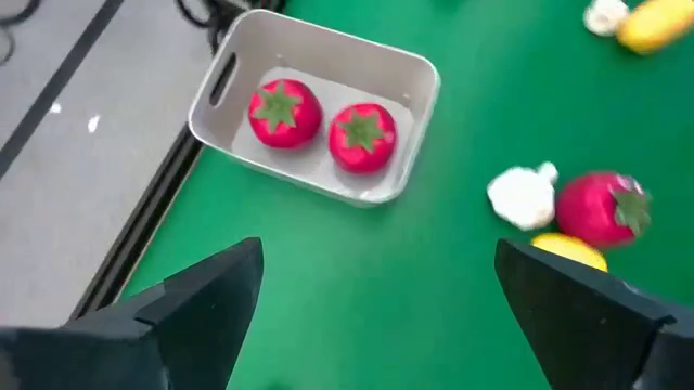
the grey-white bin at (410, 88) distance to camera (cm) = 35.8
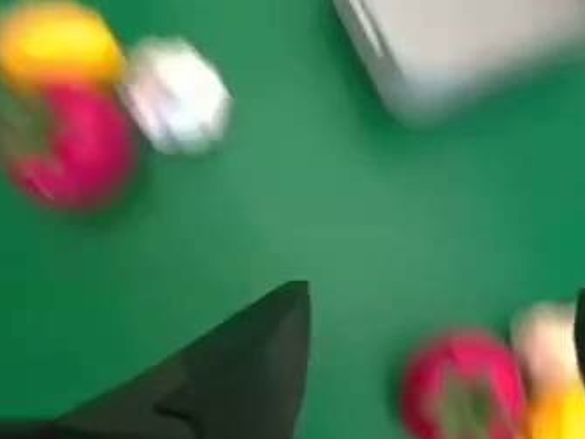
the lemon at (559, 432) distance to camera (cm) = 30.5
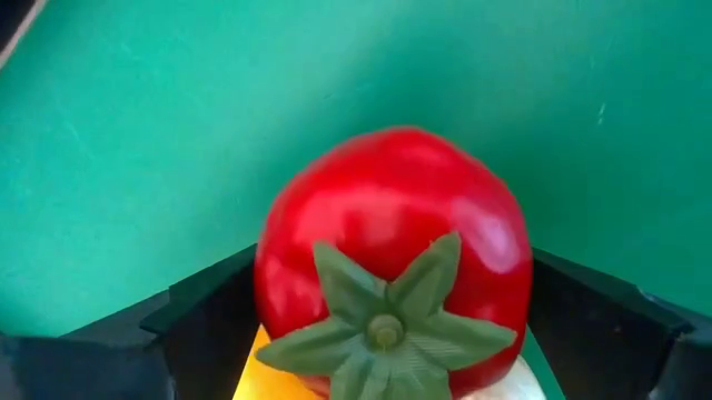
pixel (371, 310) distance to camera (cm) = 6.7
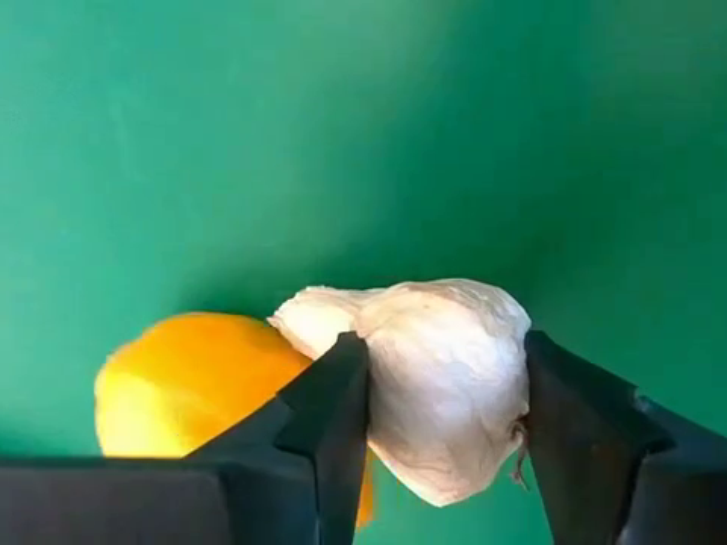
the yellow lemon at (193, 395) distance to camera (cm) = 11.0
